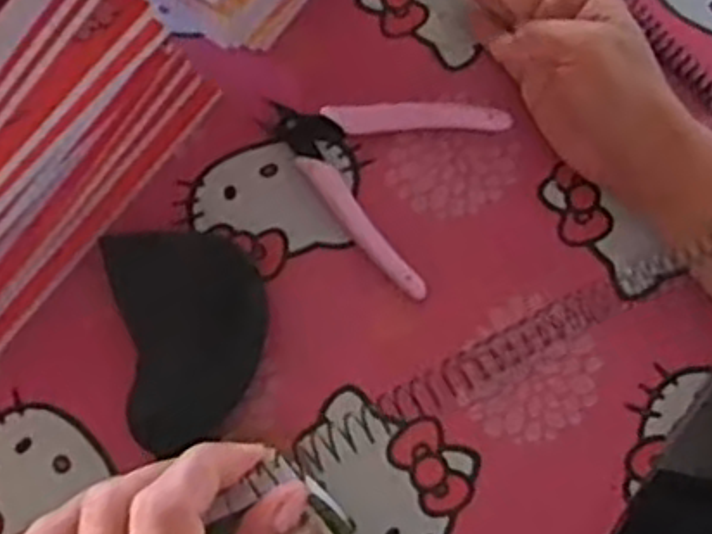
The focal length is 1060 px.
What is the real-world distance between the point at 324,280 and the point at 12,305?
145 mm

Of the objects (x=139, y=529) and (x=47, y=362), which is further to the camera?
(x=47, y=362)

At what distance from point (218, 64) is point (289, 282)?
0.122 meters

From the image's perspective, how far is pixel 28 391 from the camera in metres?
0.499

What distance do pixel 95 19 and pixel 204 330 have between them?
14.2 centimetres

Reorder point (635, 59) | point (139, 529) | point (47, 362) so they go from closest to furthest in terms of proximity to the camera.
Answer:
point (139, 529)
point (635, 59)
point (47, 362)

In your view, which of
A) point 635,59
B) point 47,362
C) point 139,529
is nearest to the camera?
point 139,529

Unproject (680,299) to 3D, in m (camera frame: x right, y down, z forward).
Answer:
(0.148, 0.015, 0.473)

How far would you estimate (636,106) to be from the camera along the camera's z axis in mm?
449

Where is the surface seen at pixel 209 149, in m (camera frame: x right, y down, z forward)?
(-0.072, -0.059, 0.535)

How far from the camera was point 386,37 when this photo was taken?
1.797ft

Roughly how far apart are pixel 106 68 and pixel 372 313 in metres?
0.161

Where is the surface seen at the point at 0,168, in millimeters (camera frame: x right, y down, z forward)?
(-148, -42, 457)

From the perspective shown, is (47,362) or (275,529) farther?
(47,362)

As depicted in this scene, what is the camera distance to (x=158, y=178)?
1.760 ft

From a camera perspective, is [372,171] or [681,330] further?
[372,171]

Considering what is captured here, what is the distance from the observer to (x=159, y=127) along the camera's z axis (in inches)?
21.35

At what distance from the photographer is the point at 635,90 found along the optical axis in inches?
17.73

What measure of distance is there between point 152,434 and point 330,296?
0.329 feet

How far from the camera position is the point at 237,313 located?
1.575 ft

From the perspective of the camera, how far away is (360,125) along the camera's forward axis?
20.66 inches

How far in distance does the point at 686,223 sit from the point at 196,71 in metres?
0.253

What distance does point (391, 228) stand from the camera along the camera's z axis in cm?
51.0
